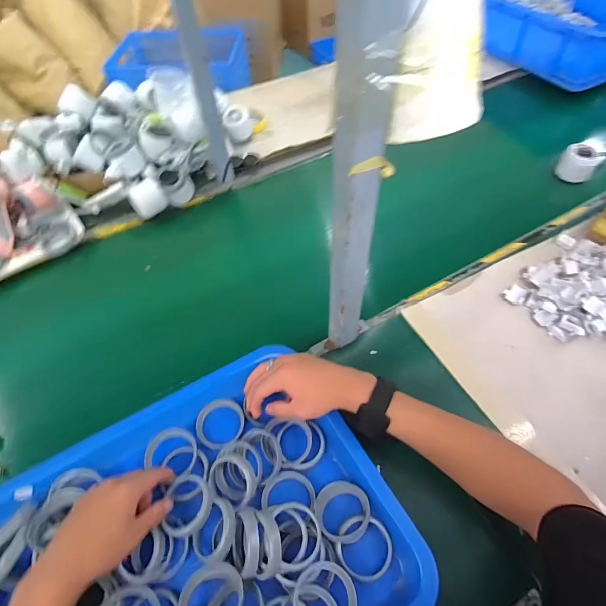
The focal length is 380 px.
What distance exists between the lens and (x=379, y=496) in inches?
15.91

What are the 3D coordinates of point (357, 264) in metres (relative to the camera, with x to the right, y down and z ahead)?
(0.057, -0.040, 0.388)

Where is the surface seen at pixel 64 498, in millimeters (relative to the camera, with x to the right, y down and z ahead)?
(-264, 217, 417)

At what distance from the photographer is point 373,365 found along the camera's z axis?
20.66 inches

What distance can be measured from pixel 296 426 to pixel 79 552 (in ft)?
0.804

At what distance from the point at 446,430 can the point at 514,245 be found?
0.402m

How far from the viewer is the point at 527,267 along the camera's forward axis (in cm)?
59.5

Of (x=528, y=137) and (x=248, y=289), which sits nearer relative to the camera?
(x=248, y=289)

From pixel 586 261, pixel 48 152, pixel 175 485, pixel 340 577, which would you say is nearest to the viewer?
pixel 340 577

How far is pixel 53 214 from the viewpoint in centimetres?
70.3

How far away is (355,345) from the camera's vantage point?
0.539 m

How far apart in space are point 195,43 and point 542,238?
64.6cm

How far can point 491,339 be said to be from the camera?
21.51 inches

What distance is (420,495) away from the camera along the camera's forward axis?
44.4cm

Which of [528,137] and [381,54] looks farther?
[528,137]

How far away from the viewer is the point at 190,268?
26.49 inches

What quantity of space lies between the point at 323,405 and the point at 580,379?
0.360 meters

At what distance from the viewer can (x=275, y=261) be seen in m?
0.729

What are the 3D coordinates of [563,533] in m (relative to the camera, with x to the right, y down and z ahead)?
(0.225, 0.200, 0.325)

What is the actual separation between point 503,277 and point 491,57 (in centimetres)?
81.6

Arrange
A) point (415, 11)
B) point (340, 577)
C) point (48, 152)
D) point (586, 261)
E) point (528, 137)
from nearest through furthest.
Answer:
1. point (415, 11)
2. point (340, 577)
3. point (586, 261)
4. point (48, 152)
5. point (528, 137)

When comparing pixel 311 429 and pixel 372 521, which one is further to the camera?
pixel 311 429

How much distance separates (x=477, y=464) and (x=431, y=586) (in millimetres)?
120
